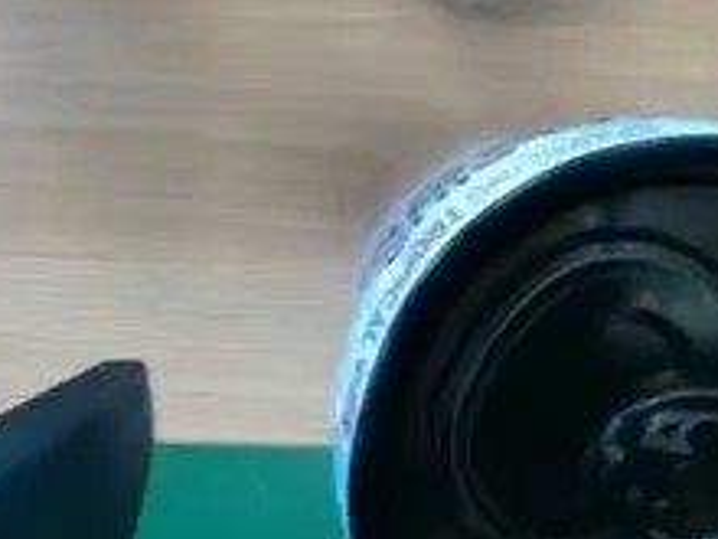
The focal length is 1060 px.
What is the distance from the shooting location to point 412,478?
88mm

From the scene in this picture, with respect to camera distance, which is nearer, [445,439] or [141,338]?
[445,439]

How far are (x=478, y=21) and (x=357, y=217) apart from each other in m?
0.050

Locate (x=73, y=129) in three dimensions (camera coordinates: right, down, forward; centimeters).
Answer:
(-6.1, -3.1, 23.3)

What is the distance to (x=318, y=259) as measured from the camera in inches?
9.28

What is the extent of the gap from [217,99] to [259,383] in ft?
0.208

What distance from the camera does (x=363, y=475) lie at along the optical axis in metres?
0.087

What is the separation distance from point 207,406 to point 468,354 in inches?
6.25

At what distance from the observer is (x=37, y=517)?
0.084 metres

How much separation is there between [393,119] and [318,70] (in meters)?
0.020

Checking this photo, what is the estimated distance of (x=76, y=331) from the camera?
237 millimetres

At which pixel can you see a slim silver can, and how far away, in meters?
(673, 485), 0.086 meters

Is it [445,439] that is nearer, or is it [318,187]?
[445,439]

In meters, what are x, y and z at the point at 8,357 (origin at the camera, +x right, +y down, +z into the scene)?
(-0.076, 0.019, 0.238)

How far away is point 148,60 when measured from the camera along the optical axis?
231 millimetres

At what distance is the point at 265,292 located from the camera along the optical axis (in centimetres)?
23.7

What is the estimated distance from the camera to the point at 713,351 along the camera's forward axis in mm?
87

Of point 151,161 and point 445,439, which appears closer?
point 445,439
